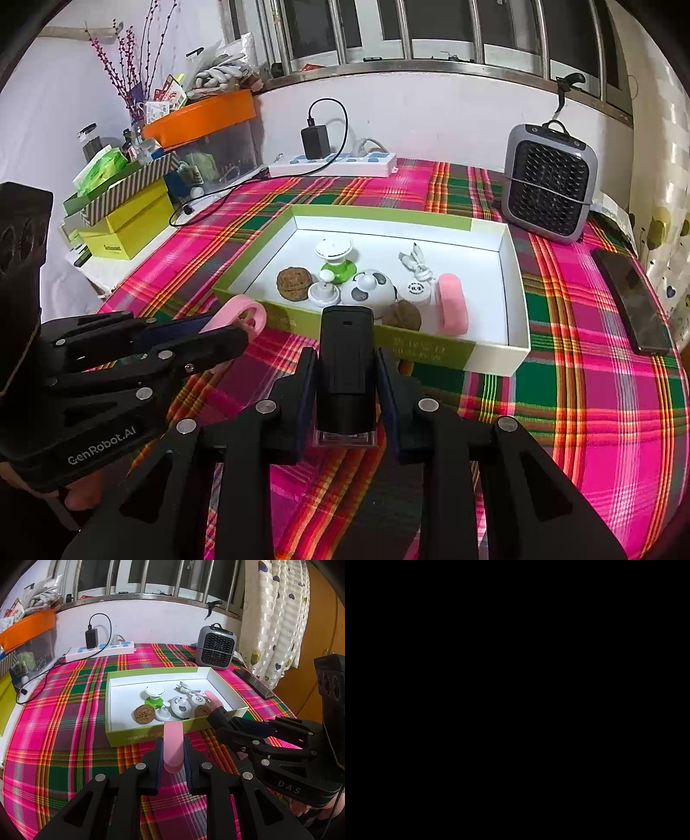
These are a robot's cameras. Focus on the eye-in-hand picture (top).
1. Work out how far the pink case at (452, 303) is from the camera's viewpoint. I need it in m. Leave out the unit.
0.178
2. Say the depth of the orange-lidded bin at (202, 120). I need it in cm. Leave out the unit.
39.4
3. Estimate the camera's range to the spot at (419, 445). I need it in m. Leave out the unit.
0.066
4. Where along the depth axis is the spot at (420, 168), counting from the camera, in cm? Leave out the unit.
45.4
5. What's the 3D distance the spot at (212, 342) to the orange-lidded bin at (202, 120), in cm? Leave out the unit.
50.5
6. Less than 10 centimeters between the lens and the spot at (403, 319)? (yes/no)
no
